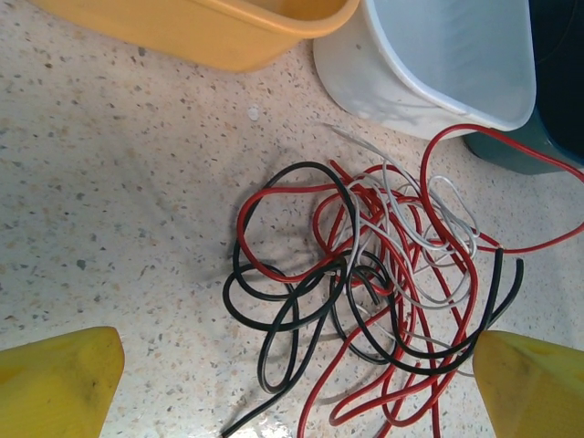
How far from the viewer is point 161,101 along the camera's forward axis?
17.4 cm

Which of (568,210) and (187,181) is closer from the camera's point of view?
(187,181)

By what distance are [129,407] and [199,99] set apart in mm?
148

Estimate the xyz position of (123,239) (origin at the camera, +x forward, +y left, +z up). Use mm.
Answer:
(156, 74, -9)

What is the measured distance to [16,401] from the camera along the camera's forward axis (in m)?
0.06

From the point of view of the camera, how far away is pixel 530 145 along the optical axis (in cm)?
27.3

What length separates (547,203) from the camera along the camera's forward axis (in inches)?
15.53

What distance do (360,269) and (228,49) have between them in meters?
0.14

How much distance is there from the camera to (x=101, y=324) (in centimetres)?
14.7

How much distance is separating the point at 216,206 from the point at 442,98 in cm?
13.3

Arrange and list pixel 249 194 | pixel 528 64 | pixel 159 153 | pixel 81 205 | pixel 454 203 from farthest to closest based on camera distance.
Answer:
pixel 454 203 → pixel 528 64 → pixel 249 194 → pixel 159 153 → pixel 81 205

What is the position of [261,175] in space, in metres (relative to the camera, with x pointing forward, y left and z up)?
(0.199, 0.017, 0.024)

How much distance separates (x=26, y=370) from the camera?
2.70 inches

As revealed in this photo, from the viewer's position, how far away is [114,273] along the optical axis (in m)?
0.15

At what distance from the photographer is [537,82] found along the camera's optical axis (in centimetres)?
39.0

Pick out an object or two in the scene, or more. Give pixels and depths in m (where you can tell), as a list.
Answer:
- orange tub (210, 36): 0.149 m
- cables (365, 283)
- table (119, 182): 0.159 m

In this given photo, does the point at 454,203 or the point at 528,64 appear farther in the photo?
the point at 454,203

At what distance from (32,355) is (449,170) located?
30.3cm
